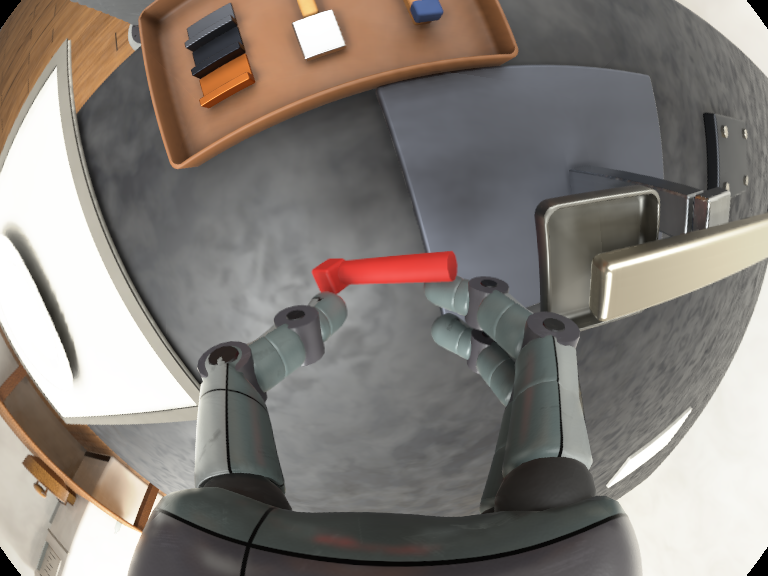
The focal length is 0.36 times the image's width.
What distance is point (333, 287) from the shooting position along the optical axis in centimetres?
13.1

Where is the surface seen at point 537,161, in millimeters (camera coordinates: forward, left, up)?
(154, -102, 84)

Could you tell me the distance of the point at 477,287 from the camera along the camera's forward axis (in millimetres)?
99

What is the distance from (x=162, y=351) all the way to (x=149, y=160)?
168mm

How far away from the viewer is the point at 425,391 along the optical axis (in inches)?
9.70

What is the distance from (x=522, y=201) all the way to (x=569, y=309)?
0.10 metres

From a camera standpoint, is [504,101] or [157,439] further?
[157,439]

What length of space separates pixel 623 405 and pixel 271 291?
55.4 cm

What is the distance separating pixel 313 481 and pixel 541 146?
0.45 meters

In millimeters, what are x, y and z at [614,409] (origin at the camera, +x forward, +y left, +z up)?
(326, -389, -205)

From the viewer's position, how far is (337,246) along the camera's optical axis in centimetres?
18.2

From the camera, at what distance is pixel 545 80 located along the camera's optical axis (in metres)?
0.13

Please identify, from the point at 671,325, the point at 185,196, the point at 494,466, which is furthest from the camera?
the point at 671,325

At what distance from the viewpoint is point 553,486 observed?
30 mm

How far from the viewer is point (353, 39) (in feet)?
0.39

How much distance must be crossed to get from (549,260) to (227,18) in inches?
8.48

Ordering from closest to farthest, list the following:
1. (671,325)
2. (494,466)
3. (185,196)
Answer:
(494,466) → (185,196) → (671,325)

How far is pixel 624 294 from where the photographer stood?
0.190 ft

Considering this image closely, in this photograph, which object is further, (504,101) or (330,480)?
(330,480)

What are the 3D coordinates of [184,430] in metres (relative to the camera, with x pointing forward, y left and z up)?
(0.266, 0.261, -0.186)

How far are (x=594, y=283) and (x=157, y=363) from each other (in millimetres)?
330

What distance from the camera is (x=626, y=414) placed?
1.142 feet
